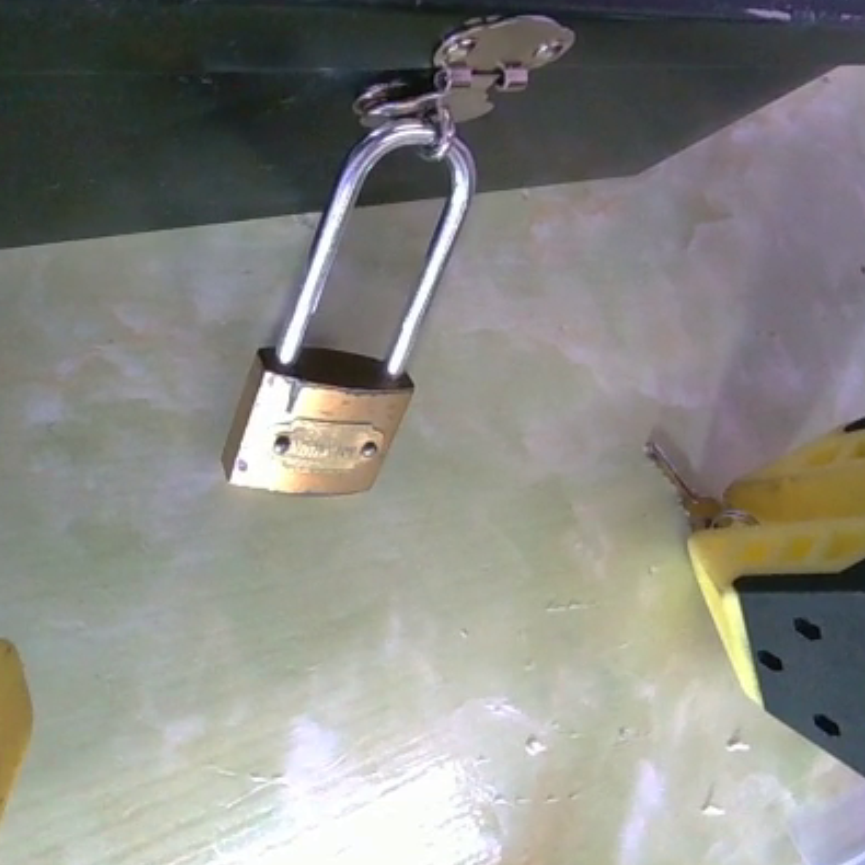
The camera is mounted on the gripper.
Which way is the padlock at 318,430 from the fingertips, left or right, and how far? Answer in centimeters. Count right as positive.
-2.5
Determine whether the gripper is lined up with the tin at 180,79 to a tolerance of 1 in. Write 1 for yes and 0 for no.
0
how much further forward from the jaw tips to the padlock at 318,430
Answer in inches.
2.4
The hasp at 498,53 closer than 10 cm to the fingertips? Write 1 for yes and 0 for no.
1
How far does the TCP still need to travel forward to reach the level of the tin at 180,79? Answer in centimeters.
4.0
